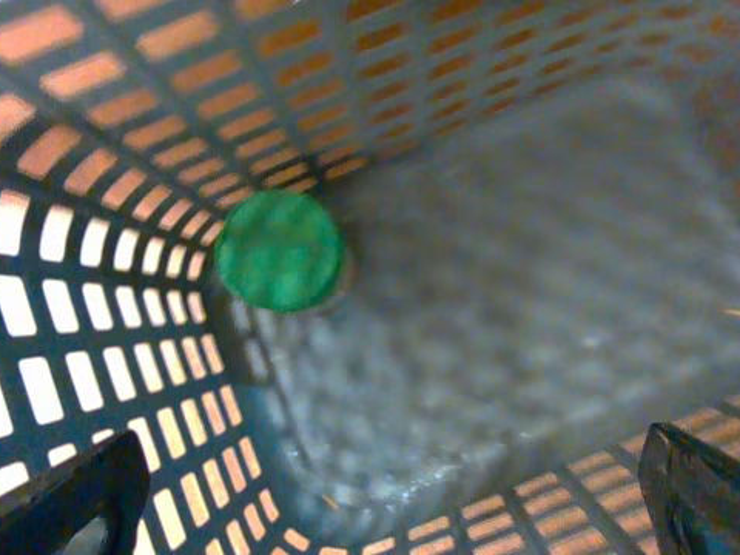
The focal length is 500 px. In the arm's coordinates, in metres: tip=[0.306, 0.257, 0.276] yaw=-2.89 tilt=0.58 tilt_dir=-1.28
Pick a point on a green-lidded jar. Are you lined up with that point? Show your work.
Green-lidded jar: pixel (281, 253)
Where the gripper would land: (403, 374)
Gap right in the image ≈ -0.065 m
Gap up in the image ≈ 0.068 m
Image right, in the arm's axes = (cos(yaw), sin(yaw)) = (cos(-2.89), sin(-2.89)) = (-0.969, -0.249)
Image up, in the arm's axes = (-sin(yaw), cos(yaw)) = (0.249, -0.969)
Move = gap right × image right + gap up × image up = -0.065 × (-0.969, -0.249) + 0.068 × (0.249, -0.969) = (0.080, -0.050) m
New position = tip + move = (0.306, 0.257) + (0.080, -0.050) = (0.386, 0.207) m
Length of the move = √(0.080² + (-0.050)²) = 0.094 m
Lined up (within 0.02 m)? 0.094 ≥ 0.02, so no
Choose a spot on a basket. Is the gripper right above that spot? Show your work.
Basket: pixel (107, 114)
Where the gripper would land: (403, 374)
Gap right in the image ≈ -0.121 m
Gap up in the image ≈ 0.114 m
Image right, in the arm's axes = (cos(yaw), sin(yaw)) = (cos(-2.89), sin(-2.89)) = (-0.969, -0.249)
Image up, in the arm's axes = (-sin(yaw), cos(yaw)) = (0.249, -0.969)
Move = gap right × image right + gap up × image up = -0.121 × (-0.969, -0.249) + 0.114 × (0.249, -0.969) = (0.146, -0.080) m
New position = tip + move = (0.306, 0.257) + (0.146, -0.080) = (0.452, 0.177) m
Length of the move = √(0.146² + (-0.080)²) = 0.166 m
Lined up (within 0.02 m)? 0.166 ≥ 0.02, so no
